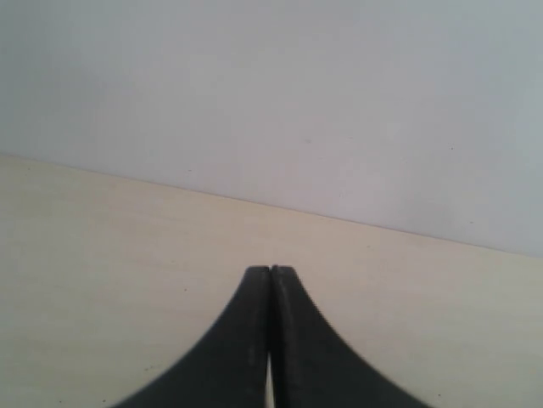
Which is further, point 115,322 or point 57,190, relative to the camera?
point 57,190

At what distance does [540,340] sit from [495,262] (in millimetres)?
200

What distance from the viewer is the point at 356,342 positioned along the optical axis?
0.450m

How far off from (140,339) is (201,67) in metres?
0.374

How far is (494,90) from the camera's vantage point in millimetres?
632

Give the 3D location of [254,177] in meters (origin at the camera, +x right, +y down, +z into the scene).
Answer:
(-0.026, -0.013, 0.679)

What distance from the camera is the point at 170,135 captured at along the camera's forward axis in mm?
639

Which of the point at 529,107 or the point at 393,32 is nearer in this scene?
the point at 393,32

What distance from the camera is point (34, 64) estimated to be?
58.2cm

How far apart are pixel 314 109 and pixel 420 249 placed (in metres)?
0.294

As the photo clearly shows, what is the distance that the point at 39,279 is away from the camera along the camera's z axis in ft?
1.380

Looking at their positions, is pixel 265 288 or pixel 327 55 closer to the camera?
pixel 265 288

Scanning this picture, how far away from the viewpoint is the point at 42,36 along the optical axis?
1.859 feet

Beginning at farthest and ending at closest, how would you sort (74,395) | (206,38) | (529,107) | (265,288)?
(529,107)
(206,38)
(74,395)
(265,288)

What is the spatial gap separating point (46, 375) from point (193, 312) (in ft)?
0.464

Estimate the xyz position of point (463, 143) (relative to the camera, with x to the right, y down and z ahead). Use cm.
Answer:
(30.8, -6.7, 67.0)

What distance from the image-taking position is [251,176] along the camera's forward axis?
67.8cm

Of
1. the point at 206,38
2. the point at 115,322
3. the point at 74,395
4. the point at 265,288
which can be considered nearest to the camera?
the point at 265,288

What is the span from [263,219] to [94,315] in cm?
30.8

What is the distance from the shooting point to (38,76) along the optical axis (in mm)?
590

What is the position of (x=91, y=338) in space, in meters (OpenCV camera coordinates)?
(-0.157, 0.134, 0.370)

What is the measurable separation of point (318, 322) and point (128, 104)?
0.589 meters

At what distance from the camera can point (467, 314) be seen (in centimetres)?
55.5
